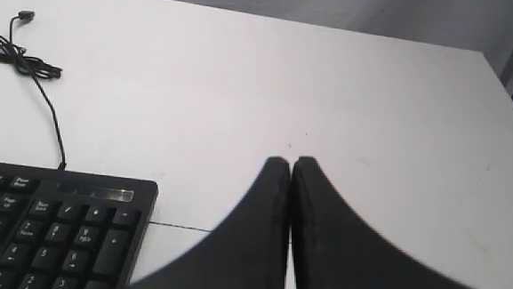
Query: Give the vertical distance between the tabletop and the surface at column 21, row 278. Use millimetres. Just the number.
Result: 23
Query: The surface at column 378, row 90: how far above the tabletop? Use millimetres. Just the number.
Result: 0
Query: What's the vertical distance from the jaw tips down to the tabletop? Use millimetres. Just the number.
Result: 203
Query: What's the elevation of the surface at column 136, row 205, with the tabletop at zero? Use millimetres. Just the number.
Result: 22
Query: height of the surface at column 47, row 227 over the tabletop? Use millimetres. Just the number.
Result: 25
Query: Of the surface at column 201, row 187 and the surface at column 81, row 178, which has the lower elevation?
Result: surface at column 201, row 187
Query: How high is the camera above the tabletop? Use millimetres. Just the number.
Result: 297
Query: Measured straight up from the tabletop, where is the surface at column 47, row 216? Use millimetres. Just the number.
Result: 25
